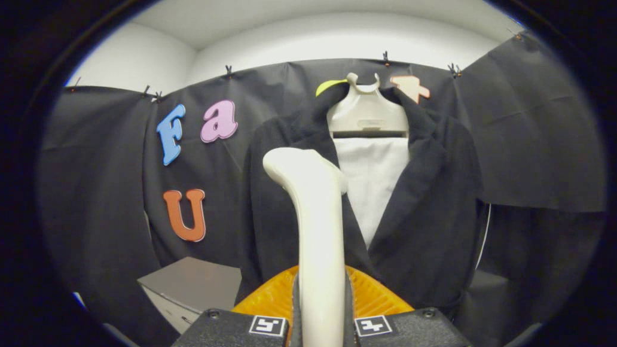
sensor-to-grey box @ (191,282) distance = 43 centimetres
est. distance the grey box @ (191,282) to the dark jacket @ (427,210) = 68 centimetres
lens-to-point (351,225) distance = 22 centimetres
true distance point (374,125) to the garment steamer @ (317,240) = 24 centimetres
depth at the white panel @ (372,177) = 27 centimetres
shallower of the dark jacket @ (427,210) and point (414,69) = the dark jacket @ (427,210)
